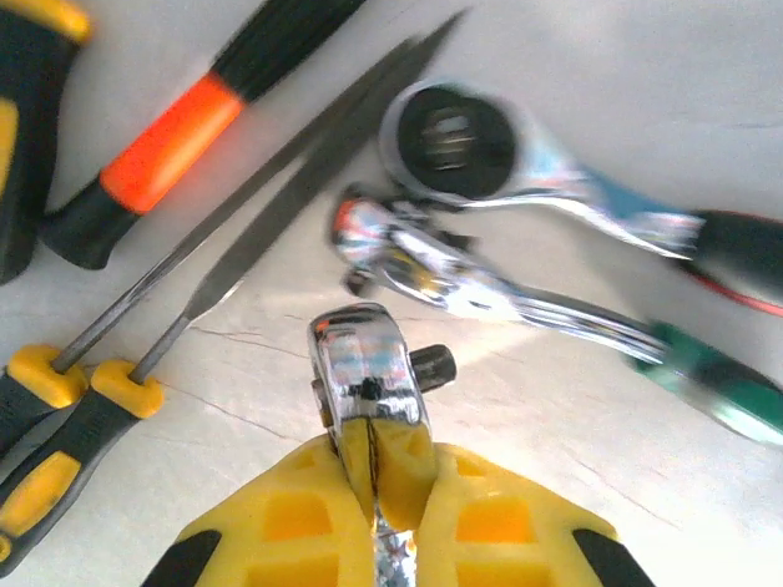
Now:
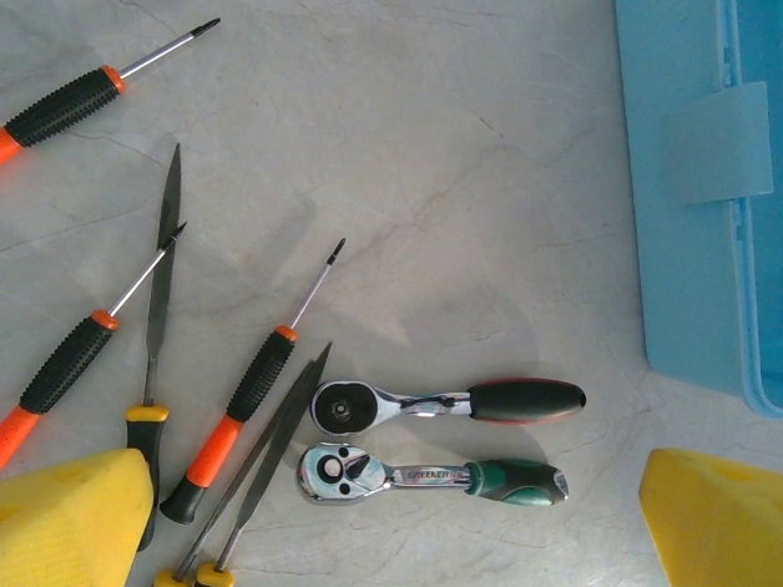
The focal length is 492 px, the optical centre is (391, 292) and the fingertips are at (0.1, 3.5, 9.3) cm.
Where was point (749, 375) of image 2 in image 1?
out of view
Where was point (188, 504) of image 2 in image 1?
[100, 235]
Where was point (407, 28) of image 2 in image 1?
out of view
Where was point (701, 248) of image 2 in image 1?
out of view
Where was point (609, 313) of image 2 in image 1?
out of view
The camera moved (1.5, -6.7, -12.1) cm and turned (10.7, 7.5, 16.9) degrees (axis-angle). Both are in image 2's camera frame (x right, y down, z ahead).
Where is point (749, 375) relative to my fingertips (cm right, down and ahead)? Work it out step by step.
Match in image 1: out of view, so can't triangulate
Depth by eye ≈ 23.4 cm
Right of the camera ≈ 17.3 cm
Down from the camera ≈ 4.0 cm
From the fingertips = (right, down, depth) - fingertips = (17.3, 4.0, 23.4) - (0.1, 3.5, 9.3) = (17.2, 0.5, 14.1) cm
Between the fingers? no
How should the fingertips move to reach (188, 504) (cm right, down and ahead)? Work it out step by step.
Match in image 1: (100, 235)
Lens distortion: small
Corrected for the turn = (100, 235) rotated by (-10.7, -7.5, -16.9) degrees = (11, 432)
Shift in x = 11 - 188 = -177 px
Pixels from centre = 11 - 391 = -380 px
Depth = (focal length · move right - pixels from centre · move ahead) / shift = (492 · 1.5 - (-380) · (-12.1)) / (-177) = (738 - 4598) / (-177) = -3860 / (-177) = 21.8 cm
Right of the camera = (x - centre x) · depth / focal length = (188 - 391) · 21.8 / 492 = -9.0 cm
Down from the camera = (y - centre y) · depth / focal length = (504 - 292) · 21.8 / 492 = 9.4 cm
From the fingertips = (right, down, depth) - fingertips = (-9.0, 9.4, 21.8) - (0.1, 3.5, 9.3) = (-9.1, 5.9, 12.5) cm
Between the fingers? no
